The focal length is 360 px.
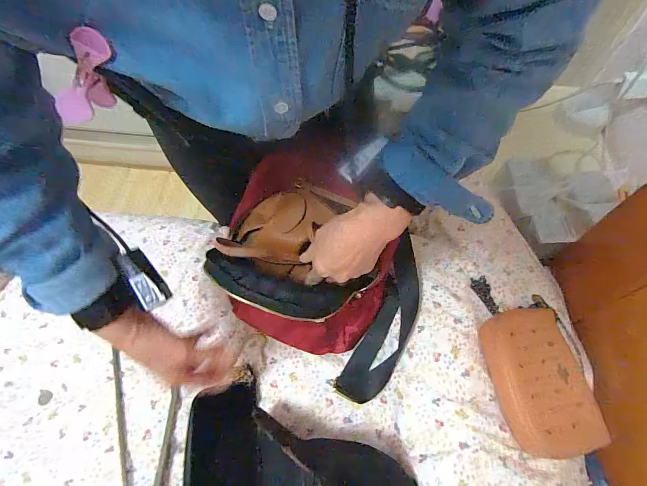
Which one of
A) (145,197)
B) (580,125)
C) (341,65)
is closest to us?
(341,65)

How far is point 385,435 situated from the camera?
1.819 ft

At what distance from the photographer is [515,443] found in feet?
1.667

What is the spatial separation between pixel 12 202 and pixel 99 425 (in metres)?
0.426

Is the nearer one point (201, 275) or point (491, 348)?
point (491, 348)

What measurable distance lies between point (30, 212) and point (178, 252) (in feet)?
1.354

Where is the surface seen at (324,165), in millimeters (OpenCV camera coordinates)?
(2, -112, 523)

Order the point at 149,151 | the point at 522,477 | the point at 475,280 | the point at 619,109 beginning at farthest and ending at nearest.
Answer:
the point at 149,151, the point at 619,109, the point at 475,280, the point at 522,477

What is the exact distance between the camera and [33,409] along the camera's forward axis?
585 mm

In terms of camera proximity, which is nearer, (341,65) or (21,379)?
(341,65)

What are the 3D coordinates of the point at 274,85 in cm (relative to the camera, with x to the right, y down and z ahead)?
(-3.8, -12.0, 27.5)

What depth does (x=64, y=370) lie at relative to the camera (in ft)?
2.003

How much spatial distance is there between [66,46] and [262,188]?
31.8 cm

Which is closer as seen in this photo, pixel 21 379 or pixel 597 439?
pixel 597 439

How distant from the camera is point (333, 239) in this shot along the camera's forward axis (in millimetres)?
427

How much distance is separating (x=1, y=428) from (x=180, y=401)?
0.278 metres

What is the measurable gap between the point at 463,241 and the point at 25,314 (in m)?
0.828

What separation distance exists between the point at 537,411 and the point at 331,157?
45.6cm

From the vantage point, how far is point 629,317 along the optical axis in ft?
1.916

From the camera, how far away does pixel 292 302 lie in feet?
1.700

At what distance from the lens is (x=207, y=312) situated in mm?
659

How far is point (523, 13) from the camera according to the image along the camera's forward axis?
26.6cm

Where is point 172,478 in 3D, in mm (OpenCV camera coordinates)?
(-226, 351, 537)
